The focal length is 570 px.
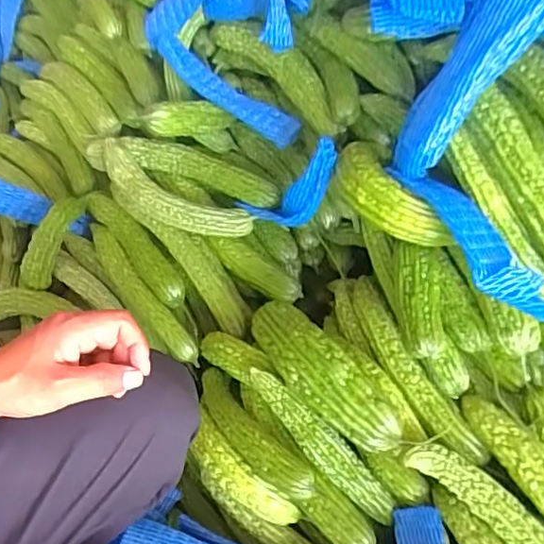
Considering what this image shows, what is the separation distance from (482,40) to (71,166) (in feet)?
2.317

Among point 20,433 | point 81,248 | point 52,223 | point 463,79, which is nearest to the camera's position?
point 20,433

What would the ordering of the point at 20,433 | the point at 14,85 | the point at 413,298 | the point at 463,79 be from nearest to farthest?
the point at 20,433 < the point at 463,79 < the point at 413,298 < the point at 14,85

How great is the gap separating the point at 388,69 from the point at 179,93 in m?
0.310

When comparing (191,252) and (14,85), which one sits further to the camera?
(14,85)

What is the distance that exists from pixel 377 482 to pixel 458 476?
92 mm

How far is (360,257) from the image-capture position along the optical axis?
2.907ft

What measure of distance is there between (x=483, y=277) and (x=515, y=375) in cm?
19.3

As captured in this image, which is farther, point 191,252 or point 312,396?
point 191,252

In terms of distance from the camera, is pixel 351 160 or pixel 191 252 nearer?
pixel 351 160

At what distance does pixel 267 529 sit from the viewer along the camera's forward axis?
26.52 inches

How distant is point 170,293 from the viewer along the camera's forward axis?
0.827 metres

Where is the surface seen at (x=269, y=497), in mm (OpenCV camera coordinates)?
(-3, 267, 656)

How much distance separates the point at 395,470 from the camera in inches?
26.86

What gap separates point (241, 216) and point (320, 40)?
0.254 meters

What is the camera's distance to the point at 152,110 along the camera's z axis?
0.751 metres

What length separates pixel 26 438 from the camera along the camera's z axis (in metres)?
0.412

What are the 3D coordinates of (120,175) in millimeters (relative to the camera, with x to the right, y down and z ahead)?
(-227, -142, 853)

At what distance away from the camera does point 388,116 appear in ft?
2.650

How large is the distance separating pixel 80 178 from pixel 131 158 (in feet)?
0.598

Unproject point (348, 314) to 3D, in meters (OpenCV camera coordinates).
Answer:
(0.102, 0.061, 0.793)

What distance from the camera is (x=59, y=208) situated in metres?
0.848

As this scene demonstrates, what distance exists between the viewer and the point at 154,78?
3.068 feet
